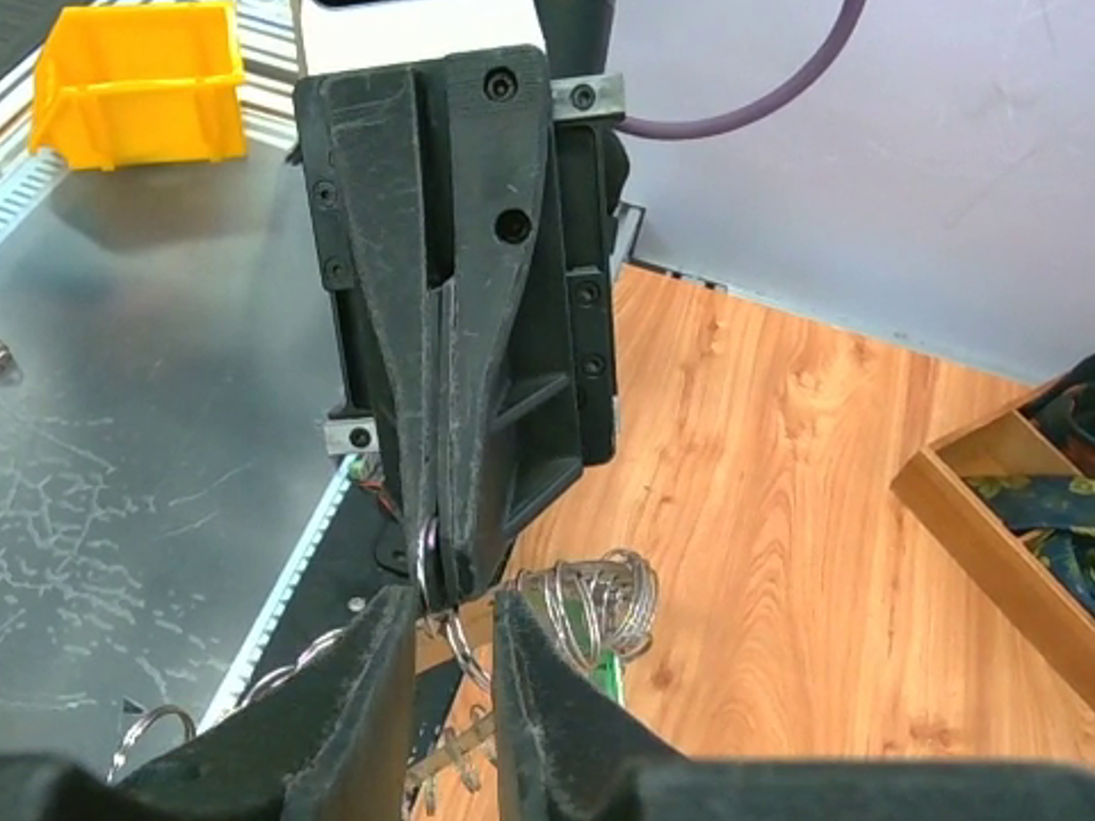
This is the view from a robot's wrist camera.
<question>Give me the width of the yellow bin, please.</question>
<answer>Approximately 17.4 centimetres.</answer>
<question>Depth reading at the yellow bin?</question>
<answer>Close to 76.4 centimetres.</answer>
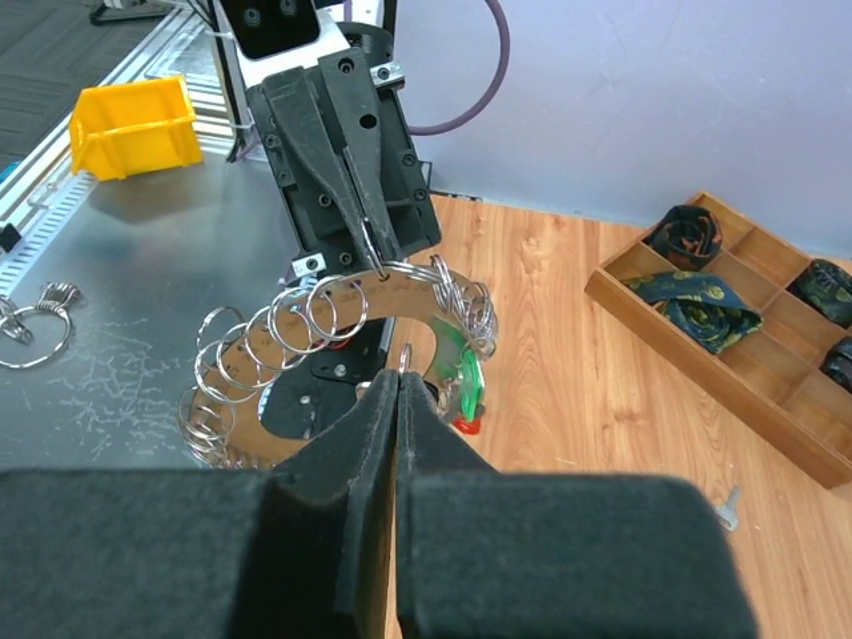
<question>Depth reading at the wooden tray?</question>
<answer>Close to 62.7 centimetres.</answer>
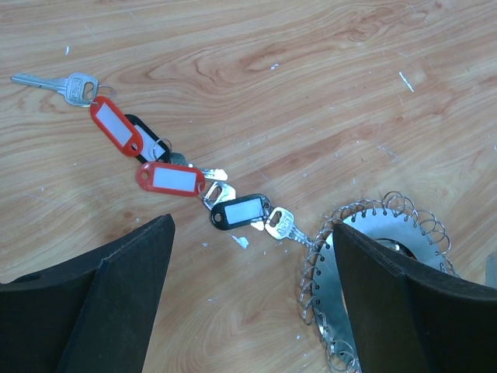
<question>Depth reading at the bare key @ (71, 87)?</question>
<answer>Close to 21.5 centimetres.</answer>
